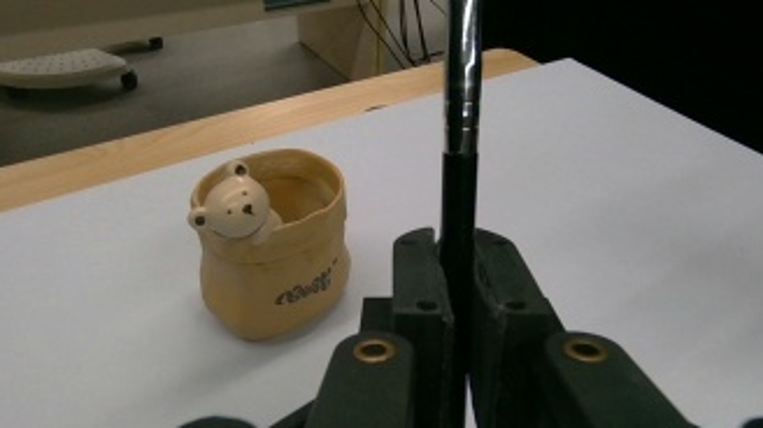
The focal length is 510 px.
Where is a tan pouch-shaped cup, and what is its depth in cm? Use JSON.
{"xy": [273, 247], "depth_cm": 23.8}
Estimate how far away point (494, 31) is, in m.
1.437
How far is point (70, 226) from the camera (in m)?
0.339
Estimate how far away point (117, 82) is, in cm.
175.6
